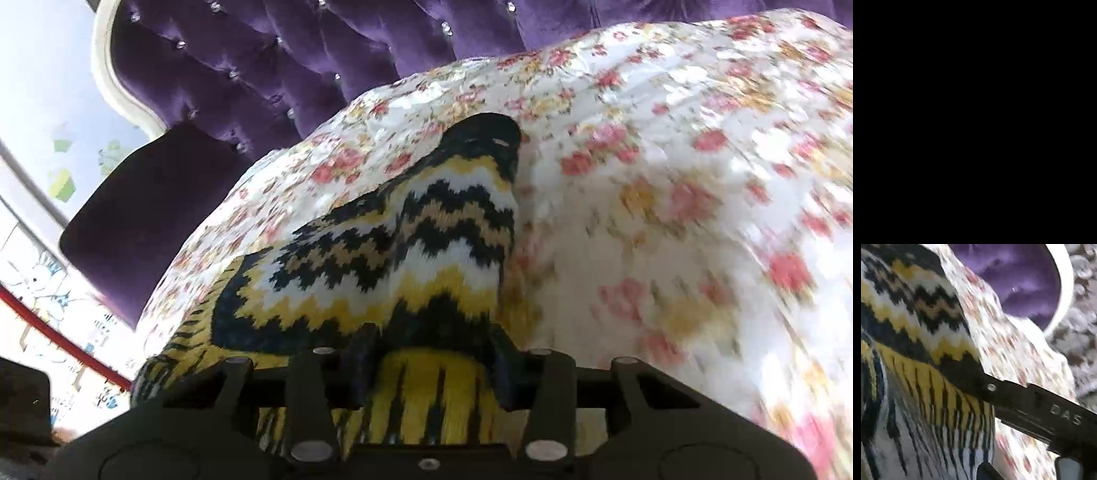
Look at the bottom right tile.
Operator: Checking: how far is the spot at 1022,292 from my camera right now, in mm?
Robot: Maybe 692 mm.
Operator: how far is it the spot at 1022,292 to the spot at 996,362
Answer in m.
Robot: They're about 0.285 m apart.
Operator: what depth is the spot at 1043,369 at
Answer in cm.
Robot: The camera is 75.8 cm from the spot at 1043,369.
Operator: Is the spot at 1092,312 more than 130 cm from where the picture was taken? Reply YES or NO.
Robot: NO.
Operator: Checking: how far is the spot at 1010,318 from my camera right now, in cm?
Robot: 71.7 cm, roughly.
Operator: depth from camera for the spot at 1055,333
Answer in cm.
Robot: Depth: 88.8 cm.
